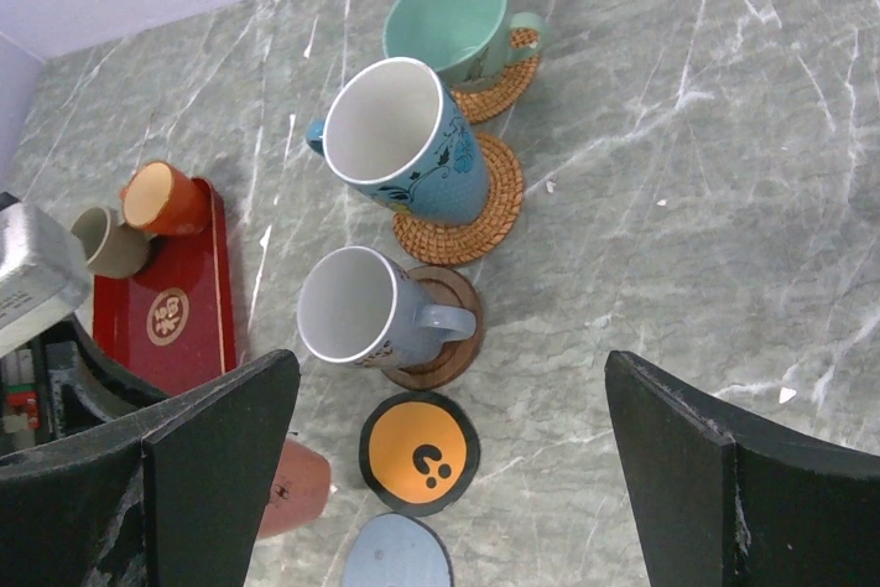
1. how far is the black orange-faced coaster located at [420, 445] off the gripper centerline, left or right, in centimeters?
Left: 2.9 centimeters.
2. Sideways, where's the blue cup located at [394, 141] compared to the fingertips, in centimeters?
Left: 4.6 centimeters.
3. The woven coaster located at [448, 247], relative to the gripper: left side or right side?
Left.
4. Does the ray from the fingers go within 3.3 centimeters of the teal cup located at [452, 34]? Yes or no?
No.
